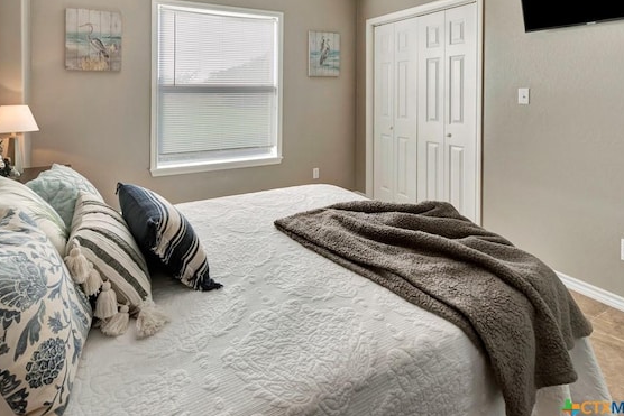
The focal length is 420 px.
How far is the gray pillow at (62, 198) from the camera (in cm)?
160.4
